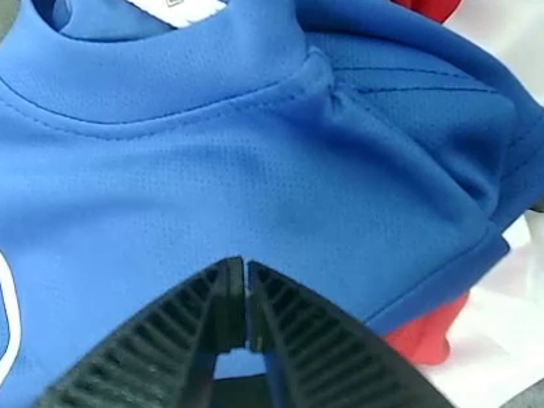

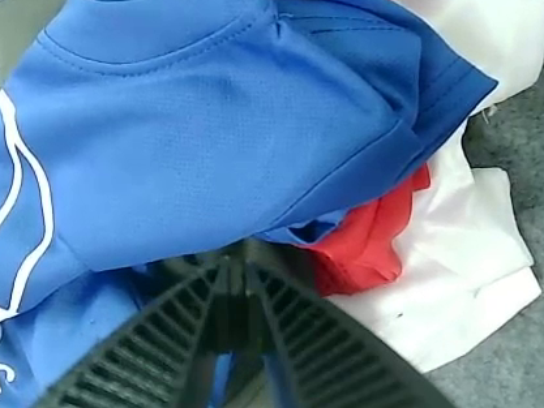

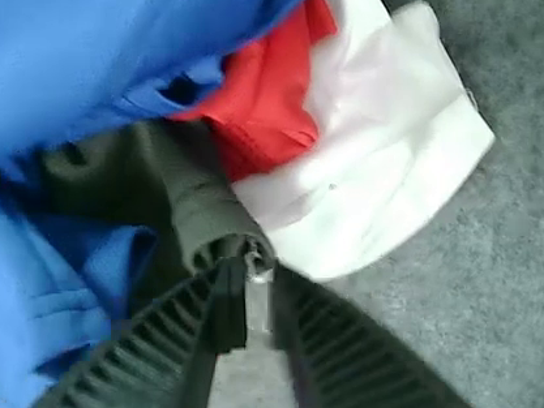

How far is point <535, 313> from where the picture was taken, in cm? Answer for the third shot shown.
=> 23.1 cm
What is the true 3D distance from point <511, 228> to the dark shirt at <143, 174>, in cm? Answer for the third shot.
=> 14.1 cm
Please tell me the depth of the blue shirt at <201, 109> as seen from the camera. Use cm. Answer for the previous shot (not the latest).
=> 18.8 cm
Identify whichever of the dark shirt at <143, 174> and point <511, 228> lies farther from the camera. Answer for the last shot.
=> point <511, 228>
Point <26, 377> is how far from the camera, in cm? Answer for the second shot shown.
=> 23.0 cm
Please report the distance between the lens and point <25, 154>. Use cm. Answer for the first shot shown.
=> 15.4 cm
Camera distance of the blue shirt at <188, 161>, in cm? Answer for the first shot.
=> 14.2 cm
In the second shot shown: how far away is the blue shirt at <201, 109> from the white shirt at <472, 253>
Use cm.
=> 11.3 cm
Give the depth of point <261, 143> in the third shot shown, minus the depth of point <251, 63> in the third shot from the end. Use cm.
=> 6.4 cm
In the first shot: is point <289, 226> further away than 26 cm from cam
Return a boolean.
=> false
